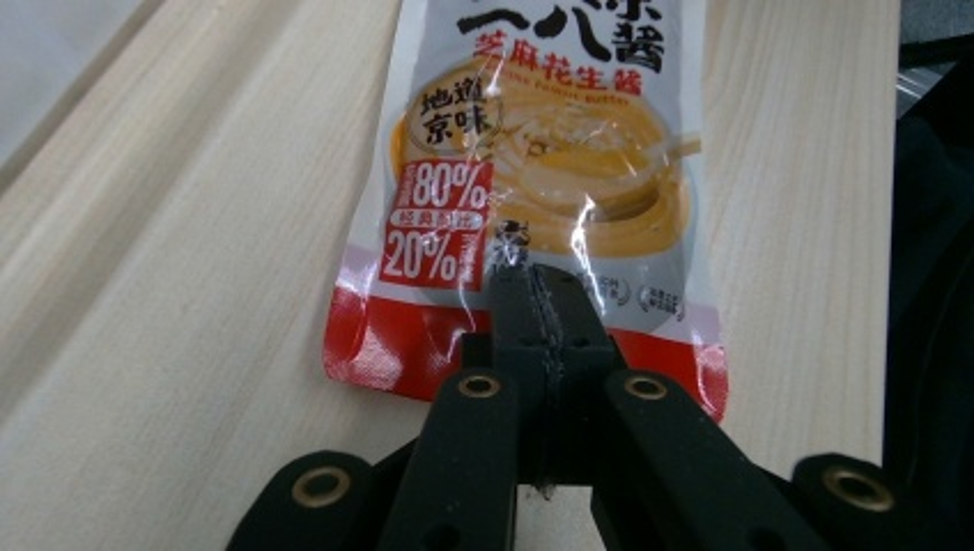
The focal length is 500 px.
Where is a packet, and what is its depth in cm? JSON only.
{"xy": [538, 164], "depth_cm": 11.7}
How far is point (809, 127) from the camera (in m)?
0.160
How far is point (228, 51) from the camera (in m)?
0.132
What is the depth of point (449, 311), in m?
0.101
